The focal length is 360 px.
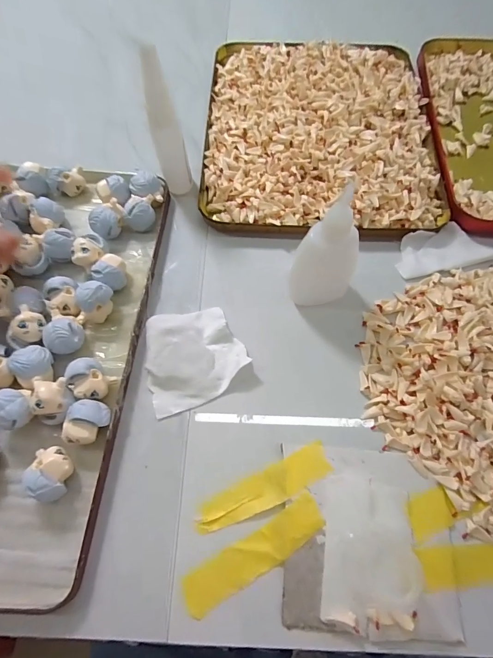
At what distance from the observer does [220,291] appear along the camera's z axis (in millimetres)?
269

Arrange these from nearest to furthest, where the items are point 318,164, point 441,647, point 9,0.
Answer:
point 441,647 → point 318,164 → point 9,0

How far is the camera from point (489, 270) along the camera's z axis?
0.887 ft

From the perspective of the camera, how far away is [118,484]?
21.3 centimetres

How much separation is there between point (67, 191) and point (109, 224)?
0.191ft

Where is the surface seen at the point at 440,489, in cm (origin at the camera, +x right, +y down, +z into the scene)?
(11.4, 9.4, 20.9)

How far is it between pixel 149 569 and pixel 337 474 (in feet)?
0.39

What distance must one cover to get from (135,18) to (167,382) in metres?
0.45

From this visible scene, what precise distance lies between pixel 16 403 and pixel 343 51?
425mm

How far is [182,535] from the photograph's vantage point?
0.664 feet

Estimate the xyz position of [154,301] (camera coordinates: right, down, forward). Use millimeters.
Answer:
(-68, -20, 264)

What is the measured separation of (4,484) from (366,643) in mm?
217

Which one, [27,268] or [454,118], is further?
[454,118]

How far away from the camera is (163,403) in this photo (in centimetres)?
23.2

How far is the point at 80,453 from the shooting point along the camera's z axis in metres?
0.22

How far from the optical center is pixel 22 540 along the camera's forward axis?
197mm

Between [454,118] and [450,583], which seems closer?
[450,583]

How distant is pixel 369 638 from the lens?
18.2 cm

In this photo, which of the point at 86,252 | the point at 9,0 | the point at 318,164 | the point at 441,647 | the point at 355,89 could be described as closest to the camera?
the point at 441,647

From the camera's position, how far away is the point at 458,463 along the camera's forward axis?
0.21 metres

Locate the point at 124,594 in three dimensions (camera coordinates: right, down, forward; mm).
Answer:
(-66, 143, 192)

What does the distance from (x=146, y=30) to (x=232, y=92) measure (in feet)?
0.59

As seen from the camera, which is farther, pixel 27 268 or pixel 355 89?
pixel 355 89
